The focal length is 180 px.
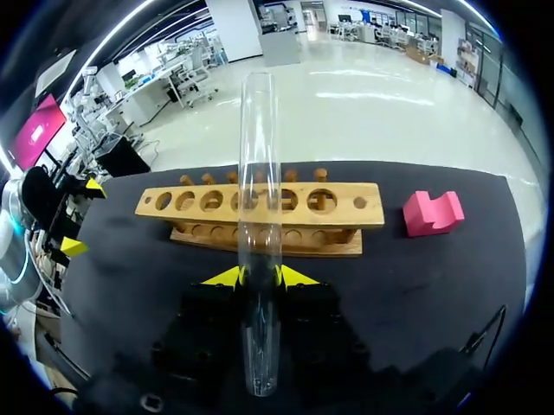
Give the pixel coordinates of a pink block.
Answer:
(431,214)

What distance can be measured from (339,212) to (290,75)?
312.6cm

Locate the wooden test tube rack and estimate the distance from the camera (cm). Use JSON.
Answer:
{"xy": [346, 216], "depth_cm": 11.7}

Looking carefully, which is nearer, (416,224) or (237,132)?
(416,224)

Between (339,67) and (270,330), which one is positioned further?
(339,67)

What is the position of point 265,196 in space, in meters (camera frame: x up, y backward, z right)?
(0.002, -0.095, 0.000)

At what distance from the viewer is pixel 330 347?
47 mm

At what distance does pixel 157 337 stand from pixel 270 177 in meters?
0.25

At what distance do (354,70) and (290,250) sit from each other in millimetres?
3435

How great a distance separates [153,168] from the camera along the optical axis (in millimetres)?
1804

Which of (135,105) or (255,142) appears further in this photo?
(135,105)

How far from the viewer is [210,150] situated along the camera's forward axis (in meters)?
1.70

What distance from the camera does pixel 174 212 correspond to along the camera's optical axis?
0.503ft

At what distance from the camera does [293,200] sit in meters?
0.14

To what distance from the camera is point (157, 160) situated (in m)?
1.87

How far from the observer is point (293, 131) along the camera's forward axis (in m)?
1.60

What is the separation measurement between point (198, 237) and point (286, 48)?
3.71 m

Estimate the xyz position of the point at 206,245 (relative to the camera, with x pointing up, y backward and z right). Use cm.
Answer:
(-5.6, -21.7, -7.4)

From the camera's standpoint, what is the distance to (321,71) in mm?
2369
